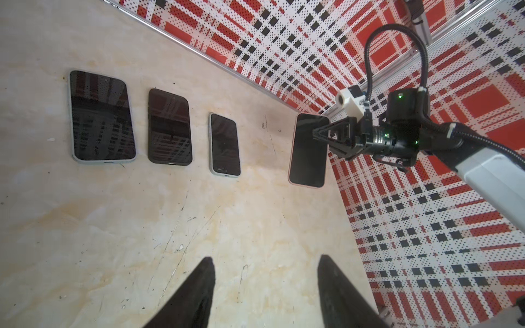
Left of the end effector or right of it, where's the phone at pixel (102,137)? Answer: left
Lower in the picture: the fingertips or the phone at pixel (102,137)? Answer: the fingertips
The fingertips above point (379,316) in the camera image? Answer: yes
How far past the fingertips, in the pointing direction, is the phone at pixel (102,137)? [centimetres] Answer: 20.5 cm
